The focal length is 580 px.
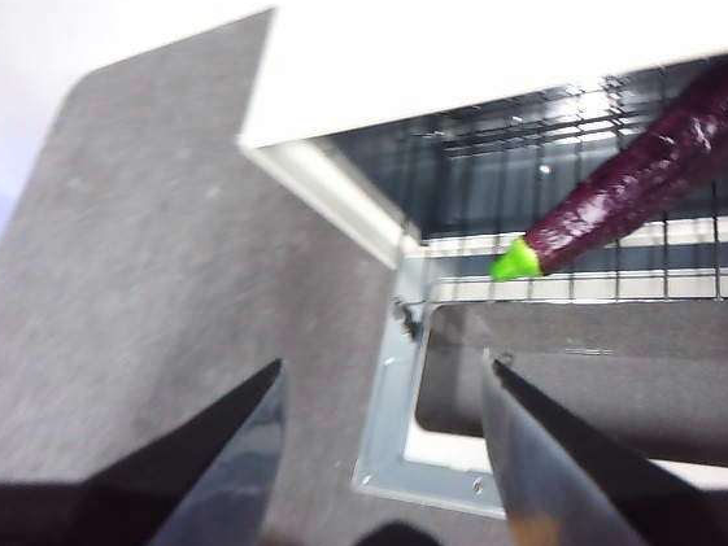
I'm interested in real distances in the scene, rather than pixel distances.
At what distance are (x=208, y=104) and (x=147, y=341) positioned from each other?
0.301 meters

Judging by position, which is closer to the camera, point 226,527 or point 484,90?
point 226,527

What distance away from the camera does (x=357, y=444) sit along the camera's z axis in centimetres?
43.5

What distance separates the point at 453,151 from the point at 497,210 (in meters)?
0.071

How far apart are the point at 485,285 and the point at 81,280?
1.707 feet

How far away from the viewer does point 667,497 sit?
0.066m

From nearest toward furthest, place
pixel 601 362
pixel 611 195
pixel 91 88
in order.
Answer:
1. pixel 611 195
2. pixel 601 362
3. pixel 91 88

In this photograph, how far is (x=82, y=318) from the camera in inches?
26.39

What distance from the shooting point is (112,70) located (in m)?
0.888

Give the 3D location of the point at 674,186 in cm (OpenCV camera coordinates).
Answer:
(15.1, -4.2, 27.9)

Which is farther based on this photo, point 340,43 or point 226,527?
point 340,43

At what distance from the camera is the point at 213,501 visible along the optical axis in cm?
8.7

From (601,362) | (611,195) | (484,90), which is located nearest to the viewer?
(484,90)

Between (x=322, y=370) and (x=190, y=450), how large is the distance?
1.282ft

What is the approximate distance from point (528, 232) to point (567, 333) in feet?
0.357

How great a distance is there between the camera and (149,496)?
0.232 ft

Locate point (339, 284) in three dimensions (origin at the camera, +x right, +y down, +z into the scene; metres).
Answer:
(-0.021, 0.010, 0.502)

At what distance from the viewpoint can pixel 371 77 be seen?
0.274m

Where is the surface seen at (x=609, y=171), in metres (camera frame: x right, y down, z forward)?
(0.123, -0.051, 0.288)

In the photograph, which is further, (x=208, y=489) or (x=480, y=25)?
(x=480, y=25)

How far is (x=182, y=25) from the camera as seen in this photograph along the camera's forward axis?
0.797m

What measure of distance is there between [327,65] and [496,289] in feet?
0.578

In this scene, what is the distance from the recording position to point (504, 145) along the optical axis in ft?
1.417
